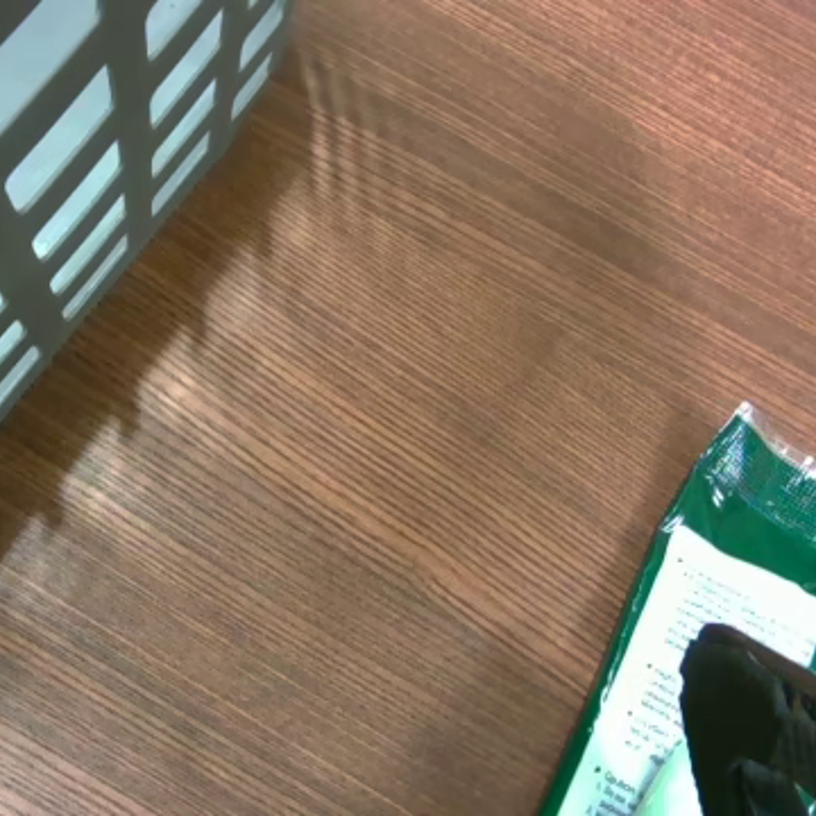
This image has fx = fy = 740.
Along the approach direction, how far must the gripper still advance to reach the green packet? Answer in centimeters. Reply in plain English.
The gripper's remaining advance to be level with the green packet is 11.7cm.
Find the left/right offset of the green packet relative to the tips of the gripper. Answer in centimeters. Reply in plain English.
The lateral move that lines the hand up with the green packet is 15.3cm right.
